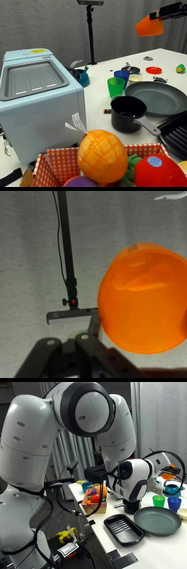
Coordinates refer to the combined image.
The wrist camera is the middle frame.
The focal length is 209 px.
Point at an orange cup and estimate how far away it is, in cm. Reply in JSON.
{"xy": [151, 316], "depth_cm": 16.3}
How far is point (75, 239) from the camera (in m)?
1.036
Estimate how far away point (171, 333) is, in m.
0.162
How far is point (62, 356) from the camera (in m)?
0.112
